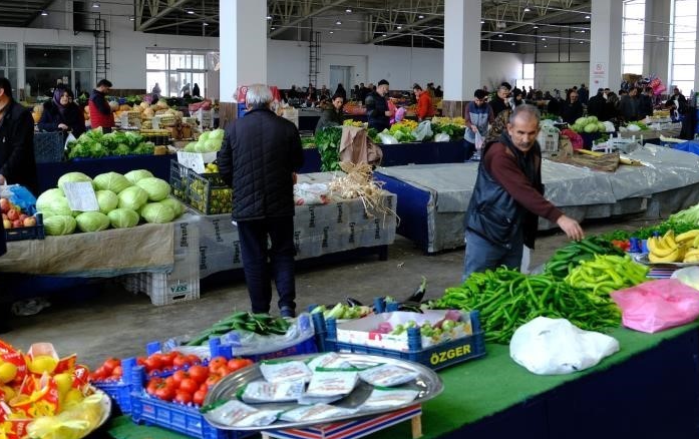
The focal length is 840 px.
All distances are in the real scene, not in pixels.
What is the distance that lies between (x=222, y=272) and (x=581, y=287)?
12.2 ft

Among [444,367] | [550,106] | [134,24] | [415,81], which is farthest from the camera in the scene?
[415,81]

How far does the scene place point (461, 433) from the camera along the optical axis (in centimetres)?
225

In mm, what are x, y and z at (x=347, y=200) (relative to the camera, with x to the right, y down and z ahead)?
(-15, -162, 7358)

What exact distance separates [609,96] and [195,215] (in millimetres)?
11274

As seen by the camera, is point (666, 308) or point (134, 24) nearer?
point (666, 308)

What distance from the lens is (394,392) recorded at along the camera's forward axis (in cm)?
207

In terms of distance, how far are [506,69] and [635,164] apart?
109ft

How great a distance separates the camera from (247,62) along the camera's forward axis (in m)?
12.4

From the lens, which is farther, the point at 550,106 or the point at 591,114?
the point at 550,106

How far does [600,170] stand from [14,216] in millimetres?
6344

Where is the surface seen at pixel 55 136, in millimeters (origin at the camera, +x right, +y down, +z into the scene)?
(-3183, -904, 9397)

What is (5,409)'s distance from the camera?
7.50ft

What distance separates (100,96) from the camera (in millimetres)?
12002

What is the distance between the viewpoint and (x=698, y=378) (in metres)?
3.18

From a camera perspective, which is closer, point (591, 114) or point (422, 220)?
point (422, 220)

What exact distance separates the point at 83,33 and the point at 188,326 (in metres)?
24.8

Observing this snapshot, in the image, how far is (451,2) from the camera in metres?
15.3

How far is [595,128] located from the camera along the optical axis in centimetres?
1293

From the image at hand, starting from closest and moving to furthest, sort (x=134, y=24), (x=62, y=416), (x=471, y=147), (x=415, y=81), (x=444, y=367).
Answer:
(x=62, y=416) → (x=444, y=367) → (x=471, y=147) → (x=134, y=24) → (x=415, y=81)

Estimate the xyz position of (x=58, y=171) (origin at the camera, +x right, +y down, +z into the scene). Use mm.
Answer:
(-3125, -519, 9338)

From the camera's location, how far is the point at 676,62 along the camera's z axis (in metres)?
33.4

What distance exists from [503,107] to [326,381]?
9743 mm
